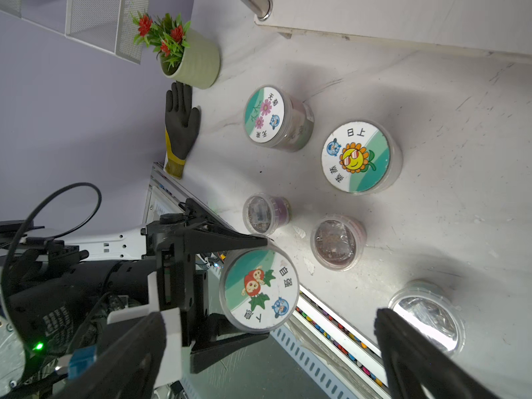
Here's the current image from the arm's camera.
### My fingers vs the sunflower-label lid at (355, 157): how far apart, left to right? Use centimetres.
Right: 9.7 cm

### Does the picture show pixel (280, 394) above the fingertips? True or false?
False

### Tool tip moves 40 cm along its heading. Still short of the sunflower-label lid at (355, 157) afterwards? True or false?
False

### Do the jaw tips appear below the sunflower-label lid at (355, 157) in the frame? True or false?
True

